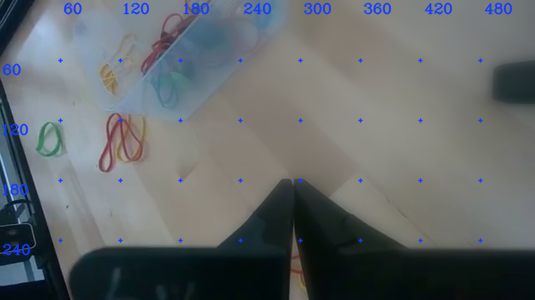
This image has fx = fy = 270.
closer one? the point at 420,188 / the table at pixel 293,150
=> the point at 420,188
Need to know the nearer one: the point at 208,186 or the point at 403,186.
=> the point at 403,186
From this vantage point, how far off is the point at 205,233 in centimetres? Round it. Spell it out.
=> twenty-seven centimetres
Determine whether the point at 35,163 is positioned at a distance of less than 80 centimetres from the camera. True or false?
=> true
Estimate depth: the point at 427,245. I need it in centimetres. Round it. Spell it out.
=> eighteen centimetres
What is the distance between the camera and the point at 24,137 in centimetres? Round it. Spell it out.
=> forty-six centimetres
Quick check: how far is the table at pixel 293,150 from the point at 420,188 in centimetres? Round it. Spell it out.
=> ten centimetres
